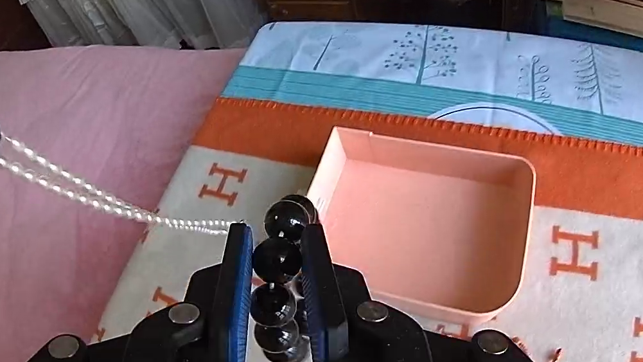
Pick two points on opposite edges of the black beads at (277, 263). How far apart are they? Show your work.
True span ≈ 1.5 cm
Edges: (275, 283), (280, 238)
Apparent span = √((280 - 275)² + (283 - 238)²) = 45 px
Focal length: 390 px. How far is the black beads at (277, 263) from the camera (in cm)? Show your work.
Depth = focal length × true span / apparent span = 390 × 1.5 / 45 = 13.0 cm
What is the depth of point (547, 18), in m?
0.639
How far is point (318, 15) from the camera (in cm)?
137.1
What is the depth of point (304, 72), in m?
0.478
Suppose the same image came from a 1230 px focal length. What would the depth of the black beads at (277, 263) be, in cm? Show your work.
Depth = focal length × true span / apparent span = 1230 × 1.5 / 45 = 41.0 cm
